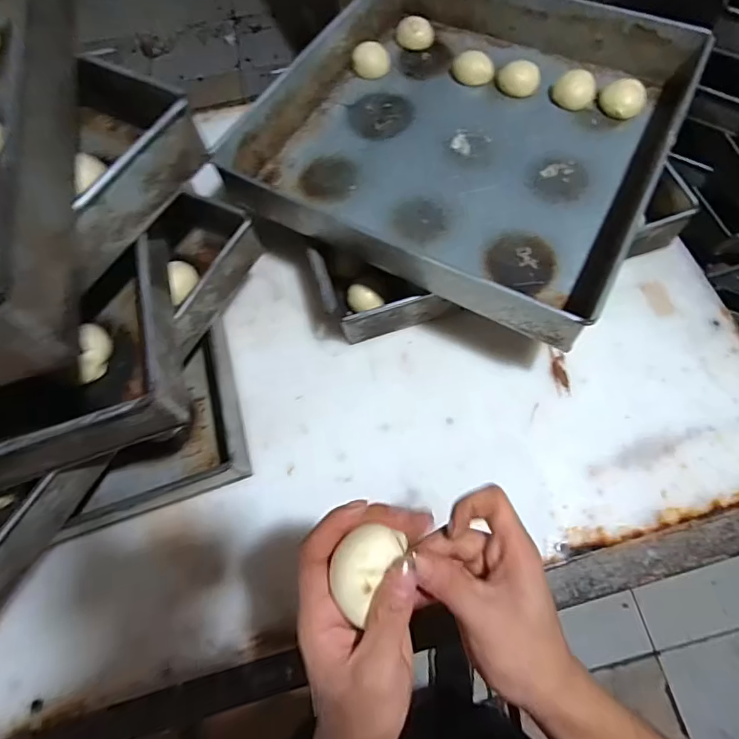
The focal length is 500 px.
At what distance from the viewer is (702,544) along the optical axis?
1.531 ft

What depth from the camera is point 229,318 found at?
58.9cm

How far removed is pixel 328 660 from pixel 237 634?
0.23m

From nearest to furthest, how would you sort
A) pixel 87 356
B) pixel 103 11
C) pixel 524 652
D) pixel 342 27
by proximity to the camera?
1. pixel 524 652
2. pixel 87 356
3. pixel 342 27
4. pixel 103 11

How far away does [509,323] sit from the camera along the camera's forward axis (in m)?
0.46

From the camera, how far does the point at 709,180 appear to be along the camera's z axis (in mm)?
838

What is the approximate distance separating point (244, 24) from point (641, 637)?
2.57 metres

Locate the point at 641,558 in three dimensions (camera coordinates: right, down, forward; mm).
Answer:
(249, 169, 470)

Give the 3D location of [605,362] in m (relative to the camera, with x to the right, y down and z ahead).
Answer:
(0.251, -0.010, 0.520)

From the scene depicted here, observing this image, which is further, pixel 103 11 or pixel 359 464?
pixel 103 11

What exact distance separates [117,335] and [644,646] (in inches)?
51.48

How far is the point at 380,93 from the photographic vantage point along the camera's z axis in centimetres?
60.8

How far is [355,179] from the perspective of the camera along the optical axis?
1.836ft

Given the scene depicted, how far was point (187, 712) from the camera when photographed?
4.126ft

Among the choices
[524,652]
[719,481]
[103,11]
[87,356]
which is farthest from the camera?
[103,11]

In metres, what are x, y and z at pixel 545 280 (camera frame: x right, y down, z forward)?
(0.178, -0.092, 0.490)

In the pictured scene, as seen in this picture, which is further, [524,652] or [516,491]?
[516,491]

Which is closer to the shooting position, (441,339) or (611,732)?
(611,732)

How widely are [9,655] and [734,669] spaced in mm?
1350

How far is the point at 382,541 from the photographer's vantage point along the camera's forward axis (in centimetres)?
29.4

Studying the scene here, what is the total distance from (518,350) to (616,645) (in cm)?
101.8

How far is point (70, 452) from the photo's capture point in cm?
37.8

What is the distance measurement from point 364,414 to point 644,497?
0.28m
